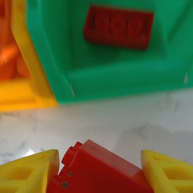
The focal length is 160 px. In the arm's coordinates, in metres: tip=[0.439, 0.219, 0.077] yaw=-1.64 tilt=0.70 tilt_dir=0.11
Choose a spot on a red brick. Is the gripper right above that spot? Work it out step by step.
Red brick: at (97, 173)
Where the gripper would land: (98, 158)
Error right in the image ~ 0.002 m
Error up in the image ~ -0.005 m
Image right, in the arm's axes = (cos(yaw), sin(yaw)) = (cos(-1.64), sin(-1.64)) = (-0.069, -0.998)
Image up, in the arm's axes = (-sin(yaw), cos(yaw)) = (0.998, -0.069)
Move = error right * image right + error up * image up = 0.002 * (-0.069, -0.998) + (-0.005) * (0.998, -0.069) = (-0.005, -0.002) m
New position = tip + move = (0.439, 0.219) + (-0.005, -0.002) = (0.434, 0.217) m
Distance to move = sqrt((-0.005)**2 + (-0.002)**2) = 0.005 m
Lined up (within 0.02 m)? 0.005 < 0.02, so yes
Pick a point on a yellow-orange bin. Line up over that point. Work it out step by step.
Yellow-orange bin: at (5, 96)
Where the gripper would land: (98, 158)
Error right in the image ~ -0.082 m
Error up in the image ~ 0.045 m
Image right, in the arm's axes = (cos(yaw), sin(yaw)) = (cos(-1.64), sin(-1.64)) = (-0.069, -0.998)
Image up, in the arm's axes = (-sin(yaw), cos(yaw)) = (0.998, -0.069)
Move = error right * image right + error up * image up = -0.082 * (-0.069, -0.998) + 0.045 * (0.998, -0.069) = (0.051, 0.079) m
New position = tip + move = (0.439, 0.219) + (0.051, 0.079) = (0.490, 0.298) m
Distance to move = sqrt(0.051**2 + 0.079**2) = 0.094 m
Lined up before moving (within 0.02 m)? 0.094 >= 0.02, so no
